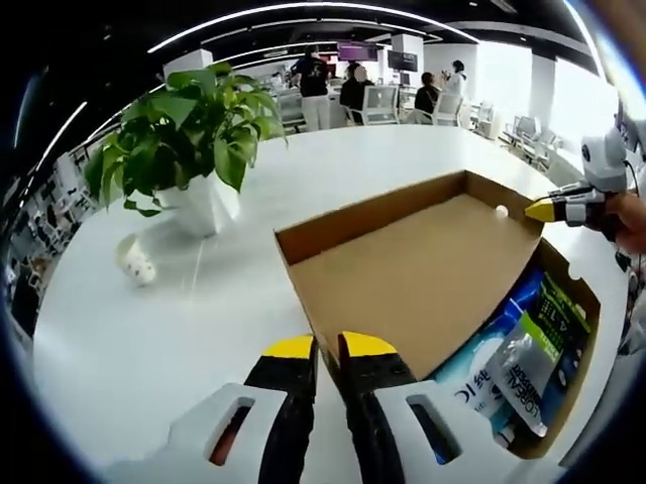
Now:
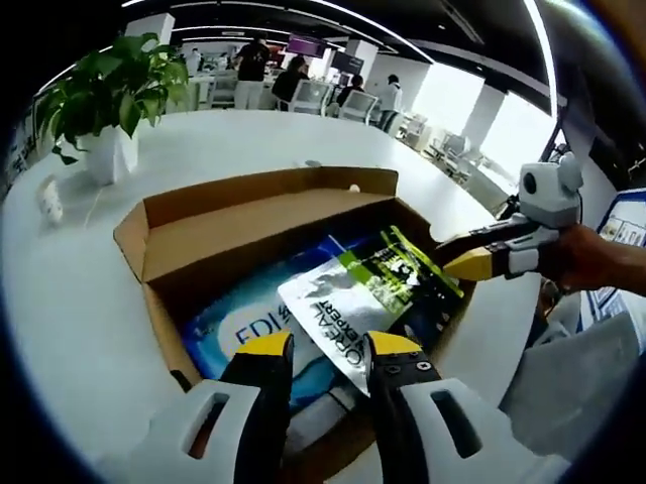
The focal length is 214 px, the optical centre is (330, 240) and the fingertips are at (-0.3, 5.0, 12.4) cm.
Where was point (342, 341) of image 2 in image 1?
[524, 396]
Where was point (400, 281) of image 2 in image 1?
[556, 330]
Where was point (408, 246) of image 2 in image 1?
[558, 292]
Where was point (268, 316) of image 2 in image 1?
[466, 386]
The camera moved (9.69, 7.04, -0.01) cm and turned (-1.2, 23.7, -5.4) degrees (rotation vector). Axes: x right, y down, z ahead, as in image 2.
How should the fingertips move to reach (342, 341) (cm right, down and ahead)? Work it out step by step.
In image 1: (524, 396)
Lens distortion: too large to triangulate
Depth by eye ≈ 14.2 cm
Right of the camera ≈ 0.9 cm
Down from the camera ≈ 7.3 cm
From the fingertips = (right, down, depth) - fingertips = (0.9, 7.3, 14.2) - (-0.3, 5.0, 12.4) = (1.2, 2.3, 1.8) cm
Would closing now pinch that exact spot? no
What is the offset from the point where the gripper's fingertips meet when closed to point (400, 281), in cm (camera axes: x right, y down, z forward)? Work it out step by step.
In image 1: (556, 330)
Lens distortion: too large to triangulate
Depth by eye ≈ 19.0 cm
Right of the camera ≈ 6.5 cm
Down from the camera ≈ 3.8 cm
From the fingertips = (right, down, depth) - fingertips = (6.5, 3.8, 19.0) - (-0.3, 5.0, 12.4) = (6.8, -1.2, 6.6) cm
Would closing now pinch that exact spot? no
